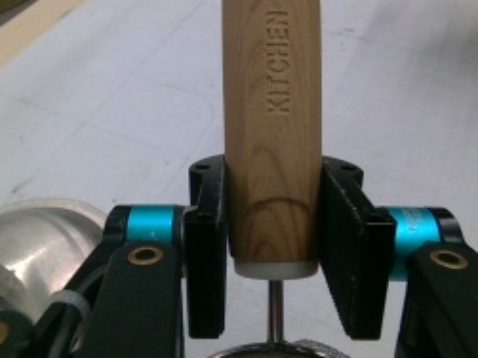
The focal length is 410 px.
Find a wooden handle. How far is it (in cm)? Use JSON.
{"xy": [269, 14], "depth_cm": 9.2}
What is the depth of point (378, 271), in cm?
7.8
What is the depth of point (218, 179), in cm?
9.5
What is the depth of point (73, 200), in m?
0.293
